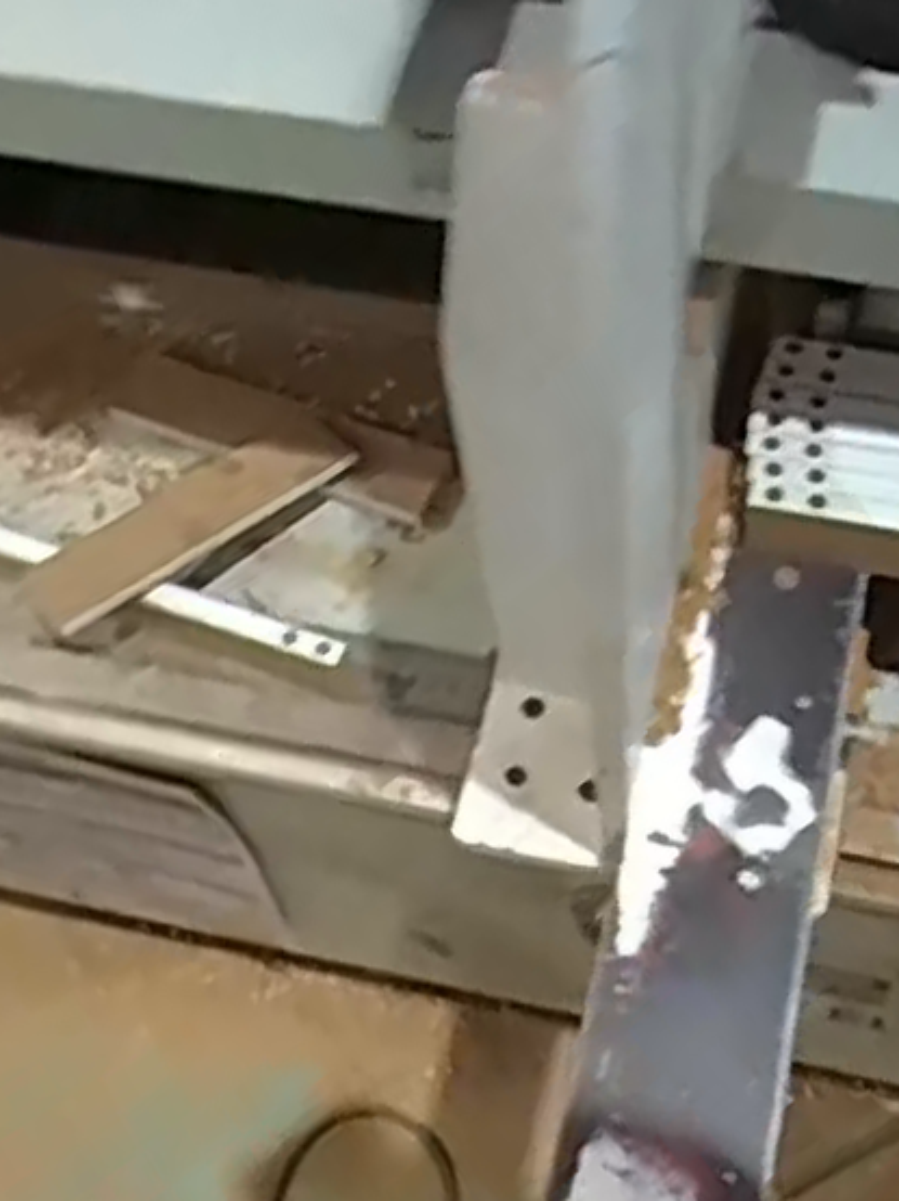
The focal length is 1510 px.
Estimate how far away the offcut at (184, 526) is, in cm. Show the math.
Edges: (32, 617), (334, 437)
Physical span ~ 18.2 cm
Apparent span = sqrt((334 - 32)**2 + (617 - 437)**2) = 352 px
Depth = focal length * physical span / apparent span = 1510 * 18.2 / 352 = 78.1 cm
